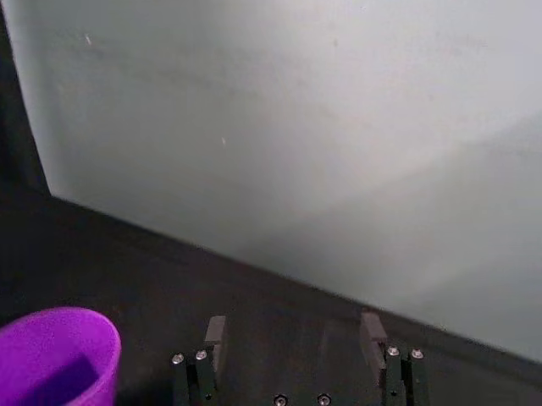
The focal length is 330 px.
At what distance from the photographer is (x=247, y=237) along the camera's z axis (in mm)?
740

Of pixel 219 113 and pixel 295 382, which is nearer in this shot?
pixel 295 382

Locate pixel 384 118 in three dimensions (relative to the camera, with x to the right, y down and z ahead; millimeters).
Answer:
(192, -142, 556)

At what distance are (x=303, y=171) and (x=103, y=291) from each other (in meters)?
0.418

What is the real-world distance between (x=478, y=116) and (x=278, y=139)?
1.082ft

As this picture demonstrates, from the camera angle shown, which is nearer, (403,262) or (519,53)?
(519,53)

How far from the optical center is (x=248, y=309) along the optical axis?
32.3 cm

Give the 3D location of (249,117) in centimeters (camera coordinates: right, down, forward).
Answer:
(-3.9, -16.3, 62.9)

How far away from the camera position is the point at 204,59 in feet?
2.013

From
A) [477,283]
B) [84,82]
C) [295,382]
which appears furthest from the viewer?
[84,82]

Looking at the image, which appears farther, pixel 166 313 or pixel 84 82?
pixel 84 82

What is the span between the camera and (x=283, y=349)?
0.960 feet

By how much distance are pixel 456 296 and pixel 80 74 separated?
90.3 cm

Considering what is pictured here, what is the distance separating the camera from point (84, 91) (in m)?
0.725

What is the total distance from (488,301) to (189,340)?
59.9 centimetres

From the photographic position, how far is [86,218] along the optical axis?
413 millimetres

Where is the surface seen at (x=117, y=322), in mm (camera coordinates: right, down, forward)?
(-133, 104, 288)

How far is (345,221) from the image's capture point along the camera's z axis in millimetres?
652

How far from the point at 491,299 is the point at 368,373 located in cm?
48.2

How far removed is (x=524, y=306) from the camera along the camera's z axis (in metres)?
0.611

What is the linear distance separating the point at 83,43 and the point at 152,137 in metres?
0.233

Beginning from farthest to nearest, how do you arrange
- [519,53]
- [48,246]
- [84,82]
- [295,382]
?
[84,82]
[519,53]
[48,246]
[295,382]

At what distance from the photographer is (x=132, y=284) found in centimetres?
32.7
